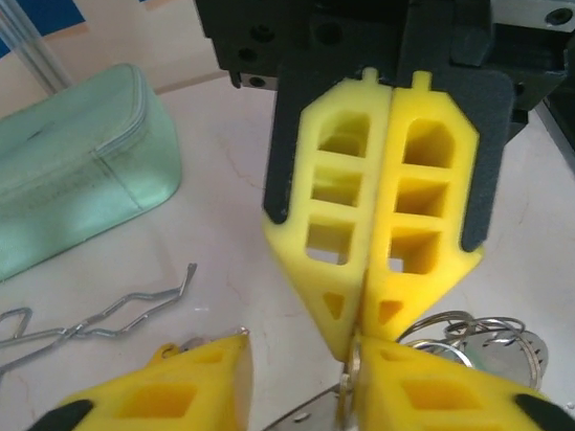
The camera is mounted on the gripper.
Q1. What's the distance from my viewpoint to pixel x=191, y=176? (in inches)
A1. 18.4 in

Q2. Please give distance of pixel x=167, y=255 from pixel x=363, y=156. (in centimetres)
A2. 32.2 cm

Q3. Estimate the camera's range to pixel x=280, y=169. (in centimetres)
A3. 9.2 cm

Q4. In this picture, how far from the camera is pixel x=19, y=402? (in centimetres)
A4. 31.6 cm

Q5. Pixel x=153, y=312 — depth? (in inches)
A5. 13.1 in

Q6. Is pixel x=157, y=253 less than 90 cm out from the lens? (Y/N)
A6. Y

